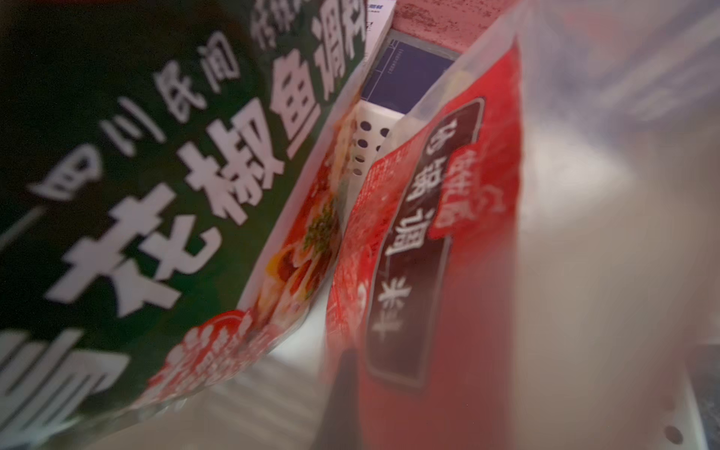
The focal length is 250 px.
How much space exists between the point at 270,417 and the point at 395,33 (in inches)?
16.32

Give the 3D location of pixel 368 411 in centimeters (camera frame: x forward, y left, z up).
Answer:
(6.1, -0.3, -4.3)

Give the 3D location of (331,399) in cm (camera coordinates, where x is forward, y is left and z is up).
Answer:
(7.0, 0.7, -4.6)

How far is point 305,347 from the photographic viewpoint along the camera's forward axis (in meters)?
0.17

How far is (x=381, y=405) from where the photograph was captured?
0.06 meters

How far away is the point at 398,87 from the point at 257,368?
28.7cm

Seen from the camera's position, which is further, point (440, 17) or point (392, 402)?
point (440, 17)

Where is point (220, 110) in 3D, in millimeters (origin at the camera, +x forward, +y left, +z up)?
(49, 26, 20)

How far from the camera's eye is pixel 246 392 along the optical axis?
0.16 metres

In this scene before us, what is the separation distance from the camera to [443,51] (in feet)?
1.11

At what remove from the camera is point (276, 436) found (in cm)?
15.2

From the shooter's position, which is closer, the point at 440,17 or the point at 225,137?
the point at 225,137

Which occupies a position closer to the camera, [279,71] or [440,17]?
[279,71]

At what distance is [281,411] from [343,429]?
0.413 feet

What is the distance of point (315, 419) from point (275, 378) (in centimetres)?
3.4

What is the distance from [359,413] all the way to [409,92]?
0.29 m

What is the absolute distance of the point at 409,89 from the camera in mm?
290

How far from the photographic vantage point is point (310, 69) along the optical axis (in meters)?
0.07

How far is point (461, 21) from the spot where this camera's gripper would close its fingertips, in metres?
0.42

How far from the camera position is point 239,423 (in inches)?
6.01

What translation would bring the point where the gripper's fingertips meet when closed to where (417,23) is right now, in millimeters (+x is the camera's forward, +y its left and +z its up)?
(270, -89, 317)

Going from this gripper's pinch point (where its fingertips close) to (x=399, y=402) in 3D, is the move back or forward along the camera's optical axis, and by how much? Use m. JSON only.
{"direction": "back", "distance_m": 0.037}

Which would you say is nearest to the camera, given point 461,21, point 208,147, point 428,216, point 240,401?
point 208,147

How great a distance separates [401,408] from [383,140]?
0.506 feet

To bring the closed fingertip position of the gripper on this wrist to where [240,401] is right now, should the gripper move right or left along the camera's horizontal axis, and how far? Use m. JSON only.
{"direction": "left", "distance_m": 0.072}

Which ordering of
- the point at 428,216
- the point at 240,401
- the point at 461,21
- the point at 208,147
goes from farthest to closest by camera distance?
1. the point at 461,21
2. the point at 240,401
3. the point at 428,216
4. the point at 208,147

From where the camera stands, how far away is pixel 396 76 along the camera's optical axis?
0.30 meters
